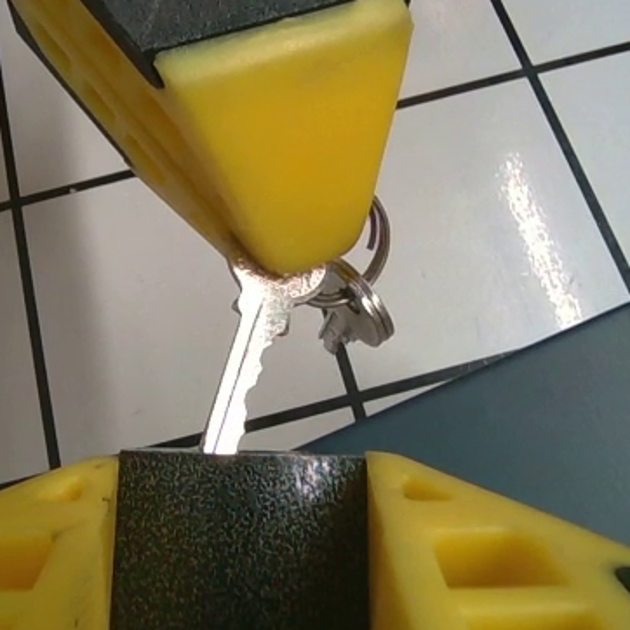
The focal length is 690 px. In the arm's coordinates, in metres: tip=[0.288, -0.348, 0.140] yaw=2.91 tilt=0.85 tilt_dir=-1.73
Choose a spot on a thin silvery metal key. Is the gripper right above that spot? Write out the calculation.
Thin silvery metal key: at (249, 354)
Where the gripper would land: (234, 494)
Gap right in the image ≈ 0.003 m
Gap up in the image ≈ 0.019 m
Image right, in the arm's axes = (cos(yaw), sin(yaw)) = (cos(2.91), sin(2.91)) = (-0.973, 0.230)
Image up, in the arm's axes = (-sin(yaw), cos(yaw)) = (-0.230, -0.973)
Move = gap right × image right + gap up × image up = 0.003 × (-0.973, 0.230) + 0.019 × (-0.230, -0.973) = (-0.007, -0.018) m
New position = tip + move = (0.288, -0.348) + (-0.007, -0.018) = (0.281, -0.366) m
Distance to move = √((-0.007)² + (-0.018)²) = 0.019 m
Lined up (within 0.02 m)? 0.019 < 0.02, so yes
